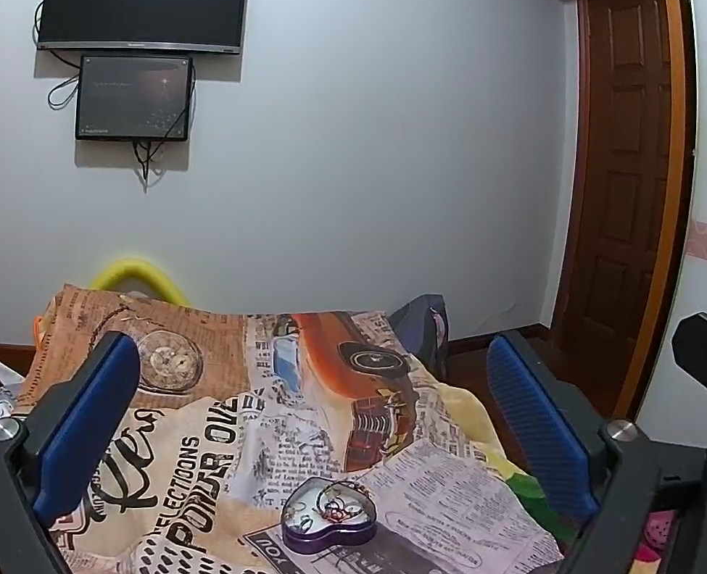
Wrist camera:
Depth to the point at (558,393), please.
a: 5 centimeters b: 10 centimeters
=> b
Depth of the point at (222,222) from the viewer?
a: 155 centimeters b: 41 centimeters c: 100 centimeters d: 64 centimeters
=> a
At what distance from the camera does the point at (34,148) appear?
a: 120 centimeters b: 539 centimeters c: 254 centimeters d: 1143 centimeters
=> a
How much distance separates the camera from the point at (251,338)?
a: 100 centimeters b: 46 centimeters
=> a
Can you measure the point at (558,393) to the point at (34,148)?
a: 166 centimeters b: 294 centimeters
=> a
